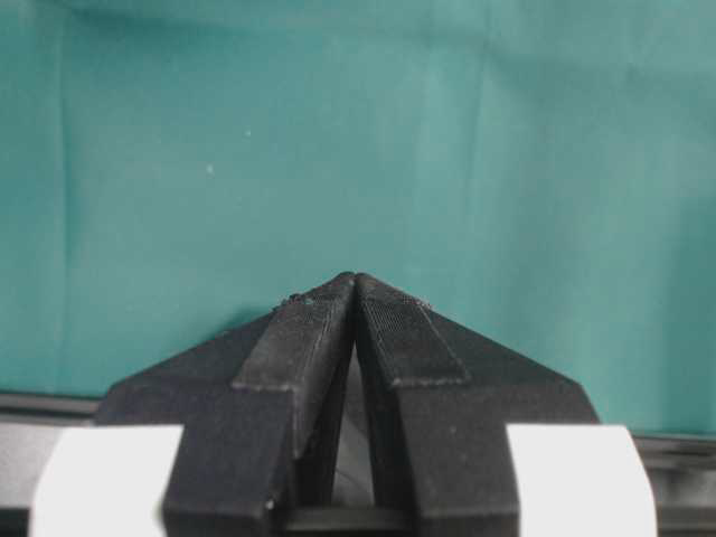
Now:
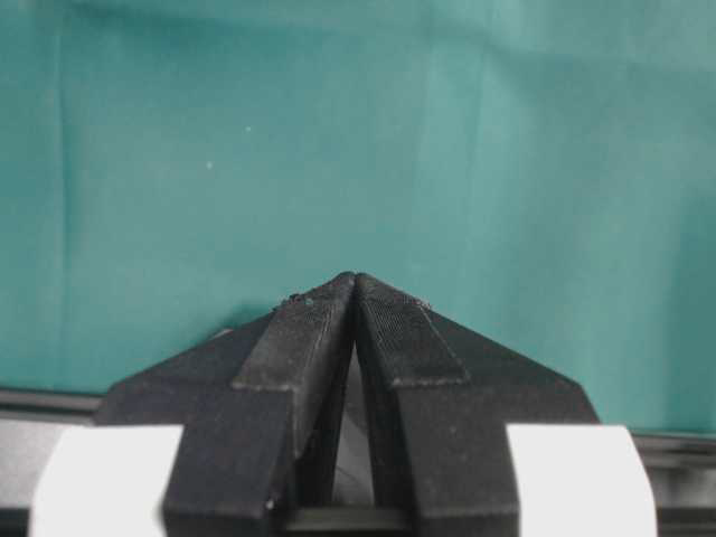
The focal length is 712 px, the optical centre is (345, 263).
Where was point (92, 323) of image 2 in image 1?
[92, 326]
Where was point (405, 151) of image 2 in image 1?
[404, 153]
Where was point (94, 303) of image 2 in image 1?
[94, 306]
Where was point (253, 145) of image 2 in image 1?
[252, 148]
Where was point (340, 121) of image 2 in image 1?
[339, 123]
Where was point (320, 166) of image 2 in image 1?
[319, 168]
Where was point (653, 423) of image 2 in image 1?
[653, 424]
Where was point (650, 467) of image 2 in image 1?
[650, 467]
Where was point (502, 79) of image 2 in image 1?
[501, 81]
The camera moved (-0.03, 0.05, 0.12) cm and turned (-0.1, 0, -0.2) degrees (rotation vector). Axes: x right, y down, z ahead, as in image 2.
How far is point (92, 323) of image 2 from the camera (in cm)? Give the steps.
Same point in image 1: (92, 326)
Lens distortion: small
Corrected for the turn = (92, 326) rotated by (0.1, 0, 0.2) degrees = (92, 324)
Shift in y = 324 − 323 = 1 px, too small to triangulate
Estimated depth ≈ 42.5 cm
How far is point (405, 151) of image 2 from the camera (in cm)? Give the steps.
Same point in image 1: (404, 153)
Lens distortion: small
Corrected for the turn = (404, 153) rotated by (0.1, 0, 0.2) degrees = (404, 152)
Shift in x = 404 − 405 = -1 px, too small to triangulate
Estimated depth ≈ 42.2 cm
